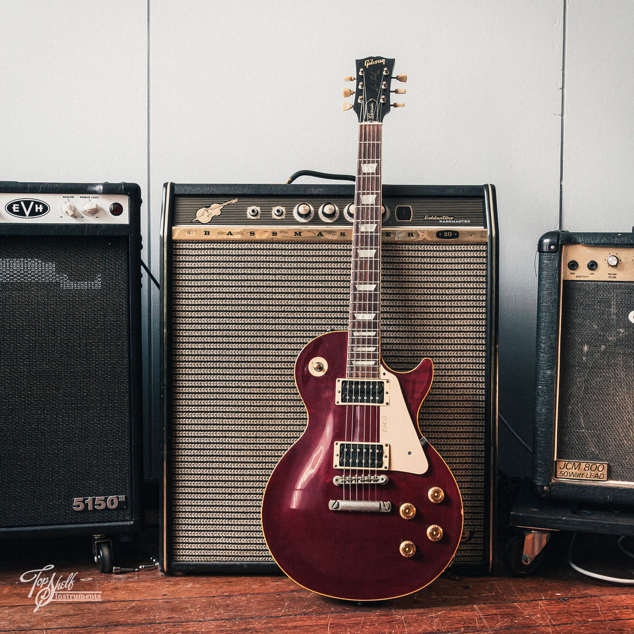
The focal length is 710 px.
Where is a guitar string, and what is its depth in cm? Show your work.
Position in the image: (368, 308)
Endpoints: (358, 498), (365, 86)
Apparent size = sqrt((365 - 358)^2 + (498 - 86)^2) = 412 px
True size ≈ 76.2 cm
Distance from the camera = focal length * true size / apparent size = 710 * 76.2 / 412 = 131.3 cm
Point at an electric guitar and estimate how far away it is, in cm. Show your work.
Position in the image: (361, 430)
Endpoints: (361, 597), (372, 57)
Apparent size = sqrt((372 - 361)^2 + (597 - 57)^2) = 540 px
True size ≈ 95.6 cm
Distance from the camera = focal length * true size / apparent size = 710 * 95.6 / 540 = 125.7 cm
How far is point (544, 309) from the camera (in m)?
1.316
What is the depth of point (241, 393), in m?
1.365
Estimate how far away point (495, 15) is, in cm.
167.8
